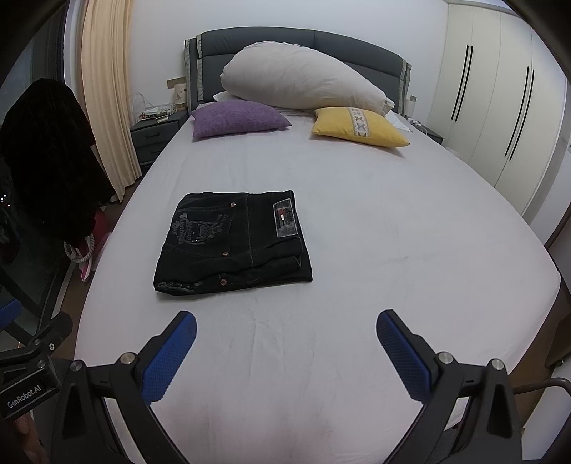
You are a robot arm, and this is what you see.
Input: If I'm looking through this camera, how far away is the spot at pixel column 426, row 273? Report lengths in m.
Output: 0.370
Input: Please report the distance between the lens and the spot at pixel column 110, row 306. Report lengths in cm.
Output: 27.7
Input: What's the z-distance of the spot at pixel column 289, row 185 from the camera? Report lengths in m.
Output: 0.543
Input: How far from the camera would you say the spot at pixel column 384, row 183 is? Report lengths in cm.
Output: 59.9
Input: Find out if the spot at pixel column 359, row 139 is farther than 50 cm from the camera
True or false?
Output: True.
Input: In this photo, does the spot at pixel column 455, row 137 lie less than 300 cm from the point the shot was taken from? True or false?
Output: True.
